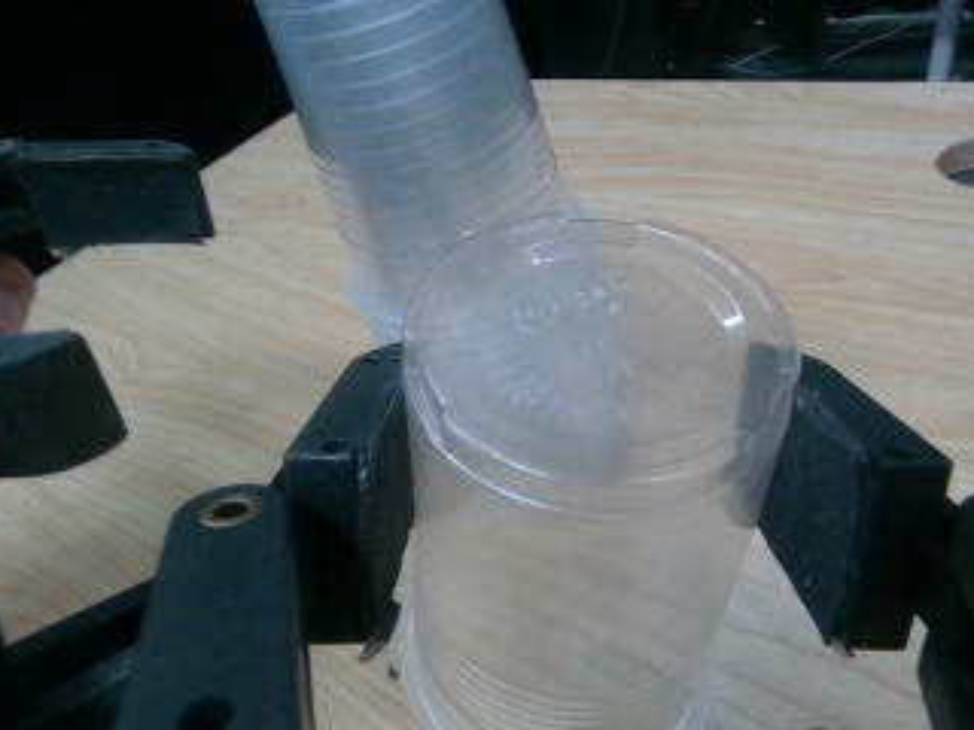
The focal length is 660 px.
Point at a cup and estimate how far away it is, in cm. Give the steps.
Pixel: (604, 360)
Opposite edges: (416, 472), (770, 475)
Size in pixels = √((770 − 416)² + (475 − 472)²) = 354 px
Physical size ≈ 4.6 cm
Depth = focal length × physical size ÷ size in pixels = 660 × 4.6 ÷ 354 = 8.6 cm
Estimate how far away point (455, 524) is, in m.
0.085
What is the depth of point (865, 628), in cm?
7.9
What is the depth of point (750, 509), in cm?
8.8
